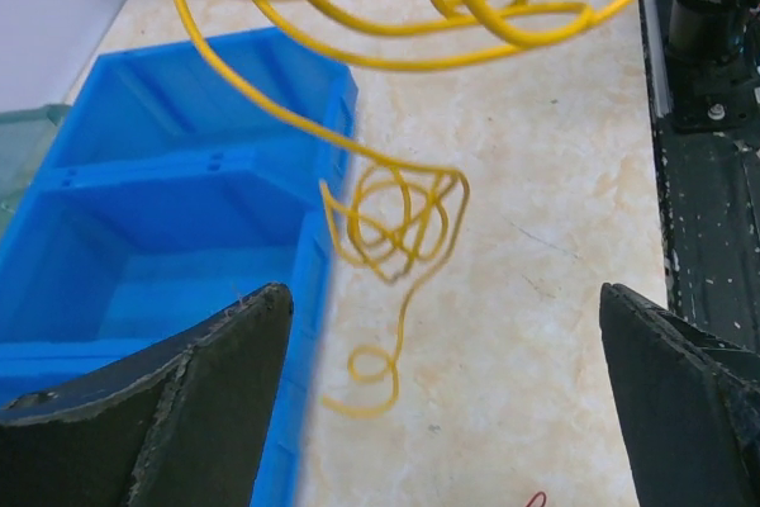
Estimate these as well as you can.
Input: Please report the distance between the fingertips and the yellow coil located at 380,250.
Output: 33.5 cm
